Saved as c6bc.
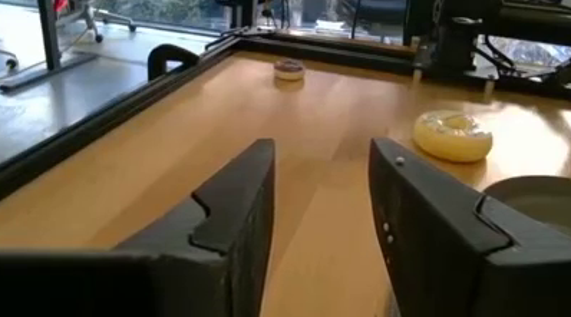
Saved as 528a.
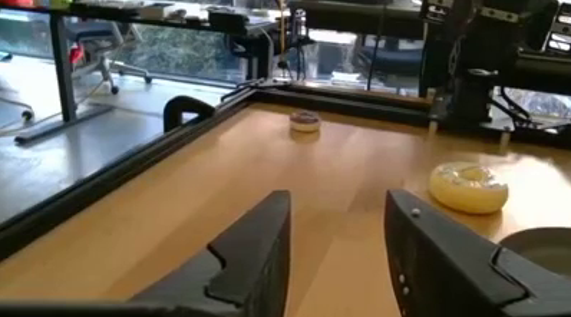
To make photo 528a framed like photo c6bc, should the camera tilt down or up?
Down
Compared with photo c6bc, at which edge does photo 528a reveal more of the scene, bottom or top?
Top
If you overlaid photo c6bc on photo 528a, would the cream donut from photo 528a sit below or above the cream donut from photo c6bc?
Below
